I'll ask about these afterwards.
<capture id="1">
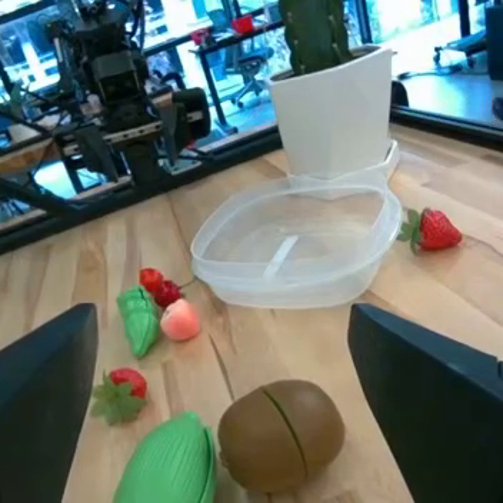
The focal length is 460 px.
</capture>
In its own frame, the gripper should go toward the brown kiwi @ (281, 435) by 0.03 m to the right and 0.10 m down.
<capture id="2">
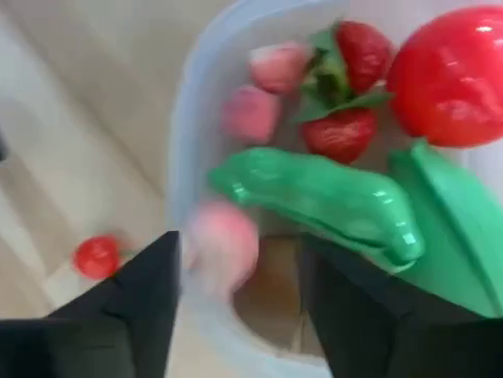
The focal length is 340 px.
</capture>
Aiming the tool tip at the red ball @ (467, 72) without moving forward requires 0.08 m to the right and 0.05 m up.
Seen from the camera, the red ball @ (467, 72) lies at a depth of 0.11 m.
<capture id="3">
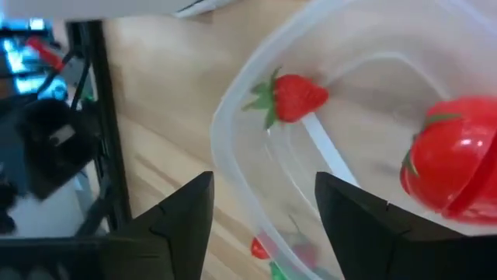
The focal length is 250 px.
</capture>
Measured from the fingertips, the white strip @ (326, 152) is 0.09 m away.
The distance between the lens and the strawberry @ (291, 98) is 0.16 m.
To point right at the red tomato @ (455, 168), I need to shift 0.07 m to the right and 0.01 m up.
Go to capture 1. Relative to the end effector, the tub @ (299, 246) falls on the right.
